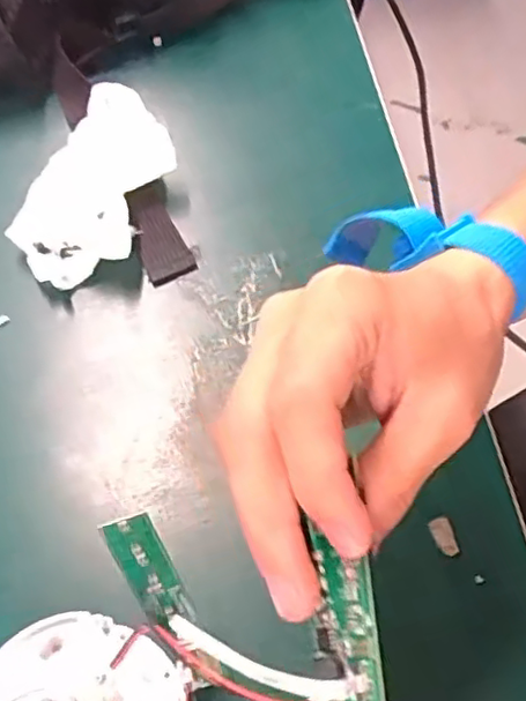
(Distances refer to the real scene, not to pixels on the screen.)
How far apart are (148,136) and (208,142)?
49 millimetres

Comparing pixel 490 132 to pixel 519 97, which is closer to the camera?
pixel 490 132

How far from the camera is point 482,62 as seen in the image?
1.969 m

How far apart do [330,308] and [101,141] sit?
0.775ft

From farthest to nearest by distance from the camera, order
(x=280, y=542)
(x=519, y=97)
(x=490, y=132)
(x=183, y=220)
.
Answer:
1. (x=519, y=97)
2. (x=490, y=132)
3. (x=183, y=220)
4. (x=280, y=542)

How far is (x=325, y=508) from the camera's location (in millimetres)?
179

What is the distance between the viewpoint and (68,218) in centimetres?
37.2

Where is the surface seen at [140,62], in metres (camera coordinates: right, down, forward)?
(-0.078, -0.183, 0.444)

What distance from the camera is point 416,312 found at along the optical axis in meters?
0.211

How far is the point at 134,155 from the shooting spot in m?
0.379

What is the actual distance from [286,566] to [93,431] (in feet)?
0.537

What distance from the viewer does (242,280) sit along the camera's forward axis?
363mm

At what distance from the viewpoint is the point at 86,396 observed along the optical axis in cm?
32.8

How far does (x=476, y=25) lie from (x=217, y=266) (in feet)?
6.062

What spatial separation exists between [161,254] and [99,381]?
0.079m

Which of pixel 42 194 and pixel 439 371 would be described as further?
pixel 42 194

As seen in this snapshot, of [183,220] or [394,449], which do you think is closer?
[394,449]

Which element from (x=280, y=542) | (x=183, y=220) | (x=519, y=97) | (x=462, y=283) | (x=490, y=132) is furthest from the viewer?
(x=519, y=97)

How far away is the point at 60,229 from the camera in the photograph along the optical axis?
1.215 ft

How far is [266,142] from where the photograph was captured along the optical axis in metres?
0.440

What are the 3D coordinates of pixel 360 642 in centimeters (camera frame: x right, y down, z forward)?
(2.5, 7.5, 18.4)

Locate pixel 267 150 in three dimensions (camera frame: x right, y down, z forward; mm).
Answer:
(3, -124, 436)

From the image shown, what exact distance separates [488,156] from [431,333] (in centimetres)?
139.7
